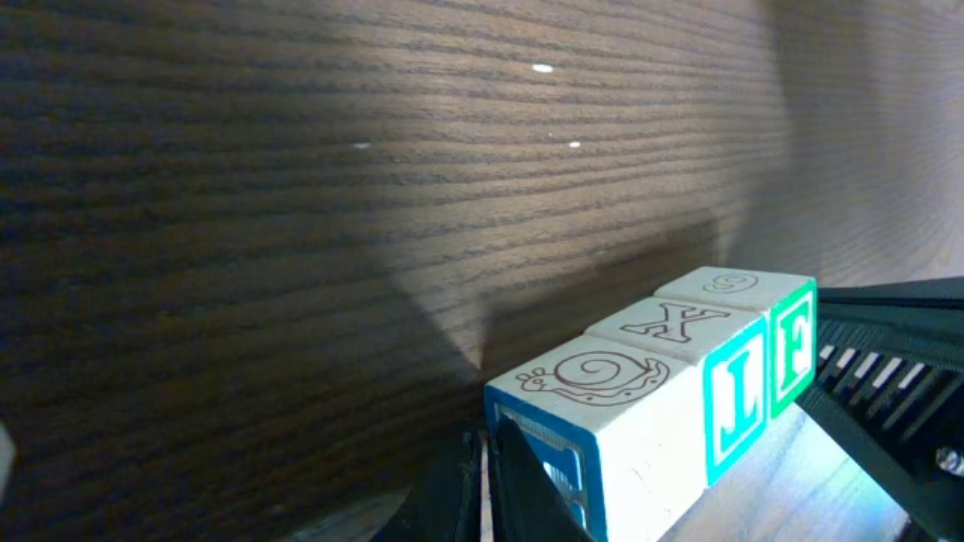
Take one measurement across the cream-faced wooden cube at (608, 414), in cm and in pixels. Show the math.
Actual span ≈ 4.0 cm
Opposite edges: (549, 352), (692, 503)
Span in pixels = √((692 − 549)² + (503 − 352)²) = 208 px
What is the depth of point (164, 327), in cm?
6.4
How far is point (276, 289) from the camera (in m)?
0.073
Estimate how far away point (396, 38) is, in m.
0.080
